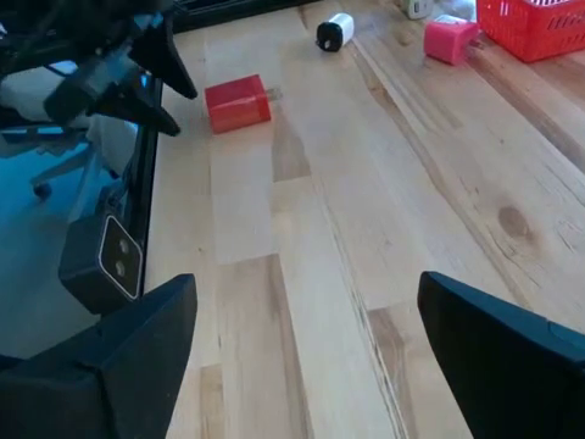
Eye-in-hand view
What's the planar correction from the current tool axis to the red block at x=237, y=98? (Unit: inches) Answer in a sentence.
The gripper should go 2.0 inches to the left and 1.3 inches up.
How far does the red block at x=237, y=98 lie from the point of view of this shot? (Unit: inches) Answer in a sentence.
From the viewpoint of this photo, the red block at x=237, y=98 is 14.3 inches away.
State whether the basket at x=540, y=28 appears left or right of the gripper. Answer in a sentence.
To center on the basket, the arm must translate right.
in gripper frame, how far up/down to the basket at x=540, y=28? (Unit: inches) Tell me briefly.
Move 3.7 inches up.
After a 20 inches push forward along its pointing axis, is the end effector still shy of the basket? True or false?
false
